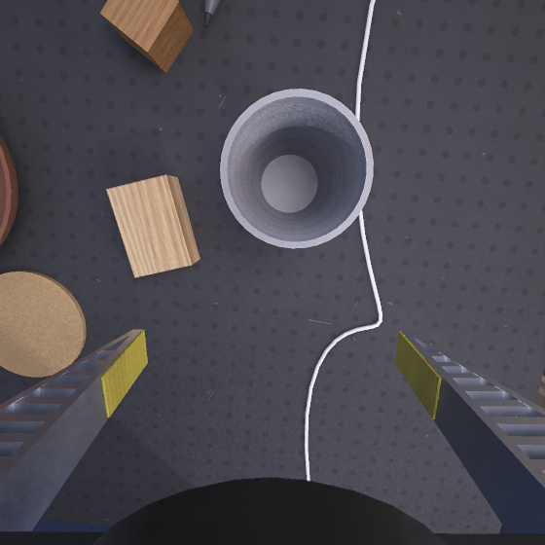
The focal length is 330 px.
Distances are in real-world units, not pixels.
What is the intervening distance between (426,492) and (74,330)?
33.2 centimetres

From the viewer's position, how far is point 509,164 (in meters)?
0.23

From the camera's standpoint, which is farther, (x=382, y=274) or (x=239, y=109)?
(x=382, y=274)

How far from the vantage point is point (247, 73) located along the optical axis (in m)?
0.23

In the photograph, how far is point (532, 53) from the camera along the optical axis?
0.22m

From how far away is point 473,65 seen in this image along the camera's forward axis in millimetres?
221

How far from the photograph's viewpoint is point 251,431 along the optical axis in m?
0.28

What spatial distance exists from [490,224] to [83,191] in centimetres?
30.2

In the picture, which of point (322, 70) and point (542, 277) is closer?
point (322, 70)

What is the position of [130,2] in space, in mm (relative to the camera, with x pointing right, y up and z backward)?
(-81, 154, -188)

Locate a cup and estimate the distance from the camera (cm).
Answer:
(297, 168), 23.4 cm

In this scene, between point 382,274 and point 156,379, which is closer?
point 382,274

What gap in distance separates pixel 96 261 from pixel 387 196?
0.738 ft

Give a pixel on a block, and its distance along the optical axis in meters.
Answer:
[154, 225], 0.221 meters

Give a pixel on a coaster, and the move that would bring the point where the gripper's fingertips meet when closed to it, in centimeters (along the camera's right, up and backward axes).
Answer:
(38,324), offset (-18.5, -0.9, -11.9)

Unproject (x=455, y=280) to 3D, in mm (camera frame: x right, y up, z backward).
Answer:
(140, -6, -252)

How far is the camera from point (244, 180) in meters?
0.18

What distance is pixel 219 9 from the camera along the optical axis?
0.22m

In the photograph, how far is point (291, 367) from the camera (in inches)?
10.63
